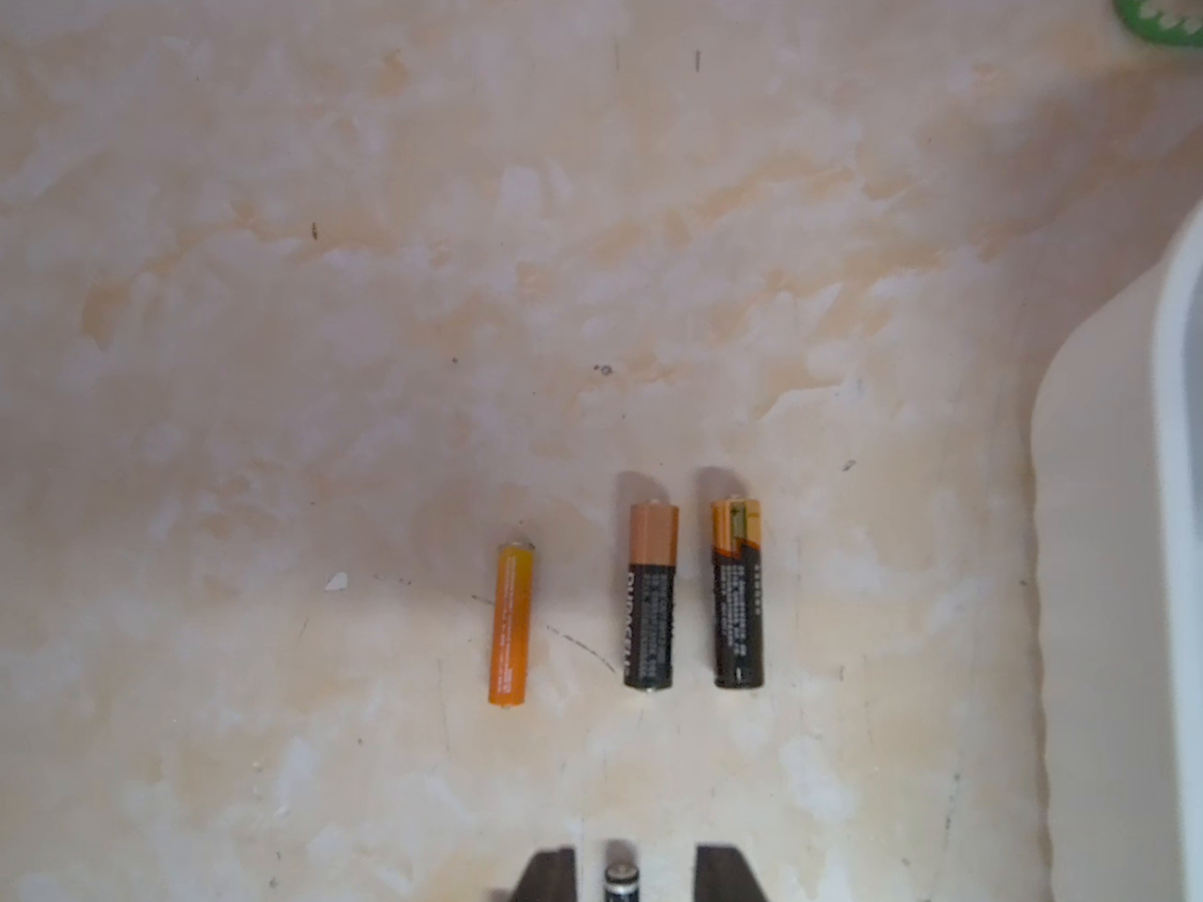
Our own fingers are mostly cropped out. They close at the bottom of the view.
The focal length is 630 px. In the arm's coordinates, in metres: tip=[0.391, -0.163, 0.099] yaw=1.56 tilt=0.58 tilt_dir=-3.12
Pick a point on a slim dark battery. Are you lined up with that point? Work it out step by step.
Slim dark battery: pixel (735, 513)
Going straight down, the gripper lands at: (635, 747)
Offset right in the image ≈ 0.028 m
Offset up in the image ≈ 0.062 m
Image right, in the arm's axes = (cos(yaw), sin(yaw)) = (cos(1.56), sin(1.56)) = (0.011, 1.000)
Image up, in the arm's axes = (-sin(yaw), cos(yaw)) = (-1.000, 0.011)
Move = offset right × image right + offset up × image up = 0.028 × (0.011, 1.000) + 0.062 × (-1.000, 0.011) = (-0.062, 0.029) m
Target = tip + move = (0.391, -0.163) + (-0.062, 0.029) = (0.329, -0.134) m
Length of the move = √((-0.062)² + 0.029²) = 0.068 m
Lined up (within 0.02 m)? 0.068 ≥ 0.02, so no
